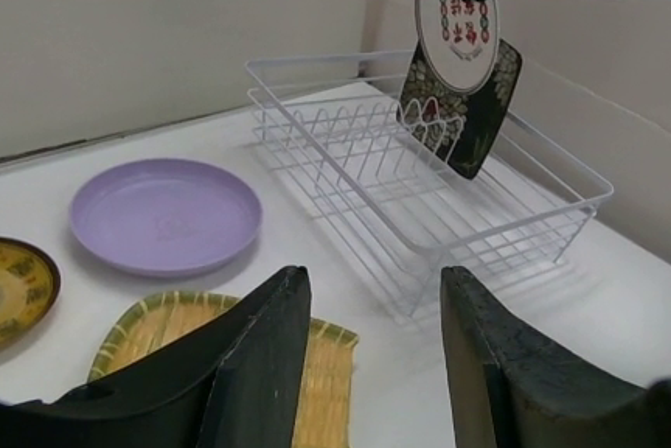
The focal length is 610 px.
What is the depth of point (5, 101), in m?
0.688
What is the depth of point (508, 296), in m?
0.699
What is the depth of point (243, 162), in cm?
79.9
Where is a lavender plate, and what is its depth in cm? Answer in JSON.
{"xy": [159, 217], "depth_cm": 66.7}
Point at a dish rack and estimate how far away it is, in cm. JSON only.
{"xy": [337, 137], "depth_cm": 90.6}
